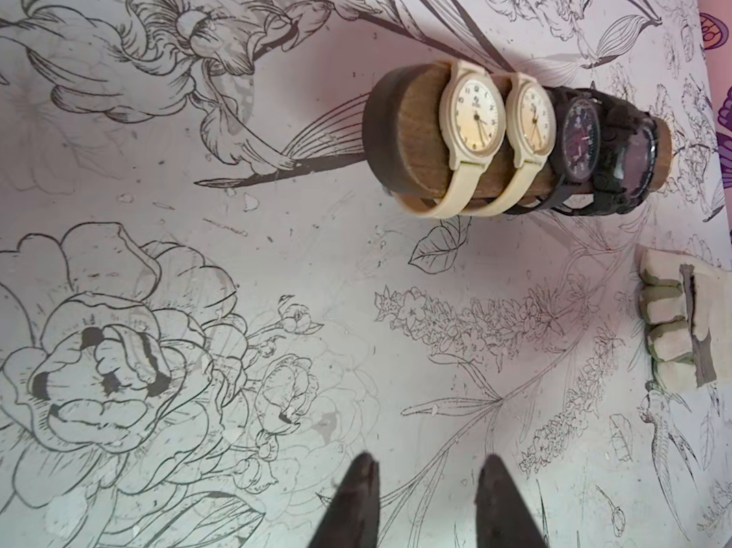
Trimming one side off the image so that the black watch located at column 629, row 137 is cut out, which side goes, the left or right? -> right
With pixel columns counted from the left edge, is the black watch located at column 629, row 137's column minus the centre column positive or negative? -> positive
